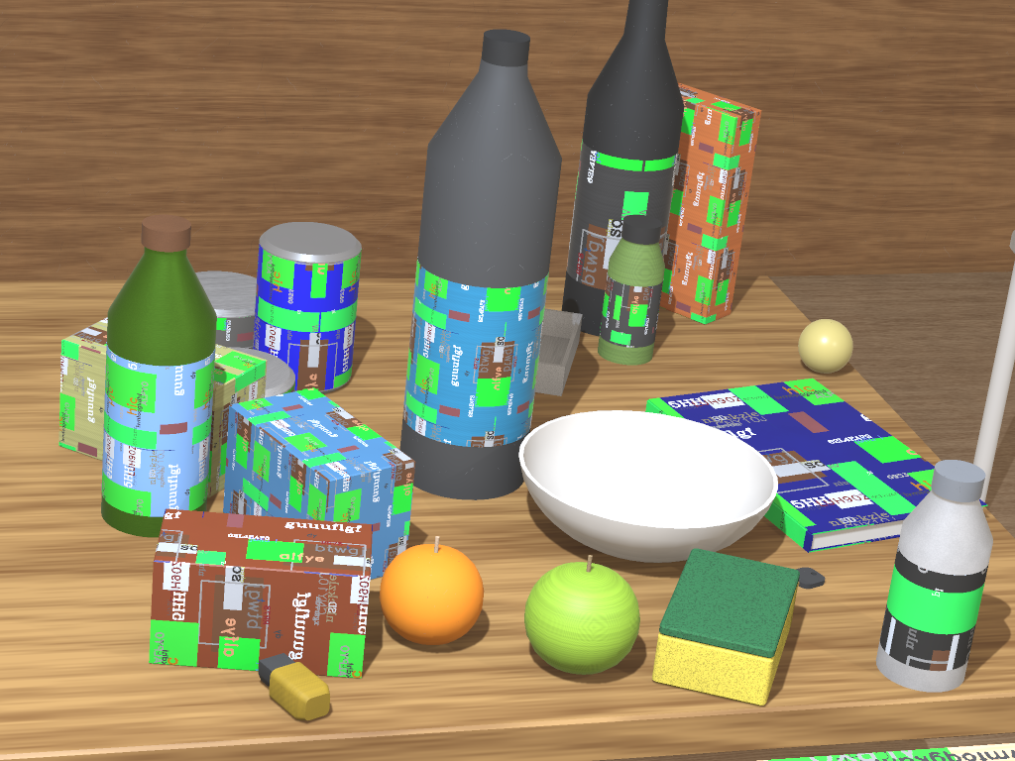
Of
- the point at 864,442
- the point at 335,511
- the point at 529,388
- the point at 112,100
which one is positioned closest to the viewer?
the point at 335,511

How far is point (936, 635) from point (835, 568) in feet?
0.51

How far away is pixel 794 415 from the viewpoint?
1.71 meters

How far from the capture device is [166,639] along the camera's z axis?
1333 mm

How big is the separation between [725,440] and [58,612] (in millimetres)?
474

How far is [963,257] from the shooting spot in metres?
4.42

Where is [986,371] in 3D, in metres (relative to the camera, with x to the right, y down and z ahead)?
(0.826, -0.016, 4.003)

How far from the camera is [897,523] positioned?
1.58m

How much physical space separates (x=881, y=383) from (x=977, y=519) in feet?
8.41

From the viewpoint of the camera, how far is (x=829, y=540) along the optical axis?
61.25 inches

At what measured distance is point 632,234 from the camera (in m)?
1.77

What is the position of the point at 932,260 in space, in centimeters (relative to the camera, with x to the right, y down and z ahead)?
(80.5, -22.8, 440.4)

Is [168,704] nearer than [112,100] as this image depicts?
Yes

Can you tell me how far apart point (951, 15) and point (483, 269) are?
113.18 inches

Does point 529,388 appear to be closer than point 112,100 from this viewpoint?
Yes

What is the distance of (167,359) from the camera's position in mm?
1426

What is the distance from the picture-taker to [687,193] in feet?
6.14

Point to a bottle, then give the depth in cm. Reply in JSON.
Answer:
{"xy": [481, 281], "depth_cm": 150.3}
